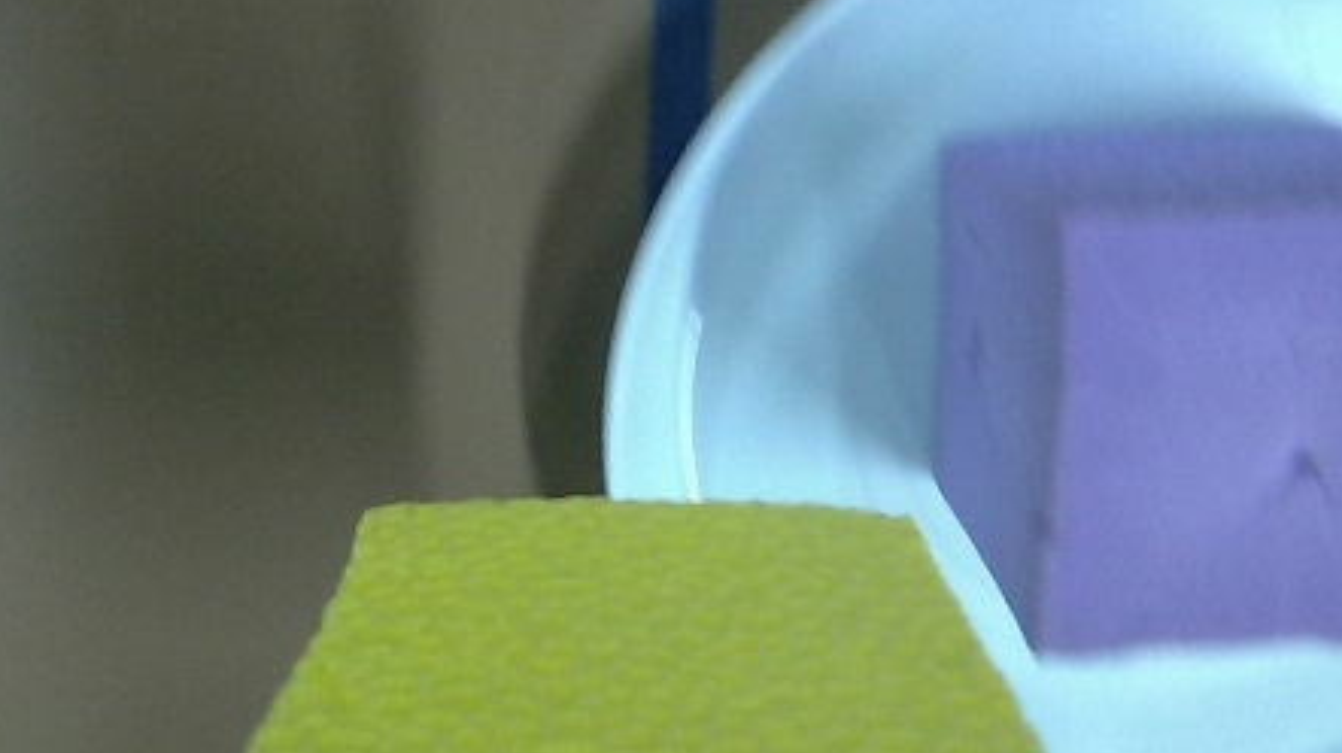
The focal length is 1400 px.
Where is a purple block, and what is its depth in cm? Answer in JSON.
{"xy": [1215, 374], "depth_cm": 18.4}
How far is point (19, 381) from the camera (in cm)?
25.0
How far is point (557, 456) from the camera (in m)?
0.250
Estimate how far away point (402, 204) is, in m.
0.237
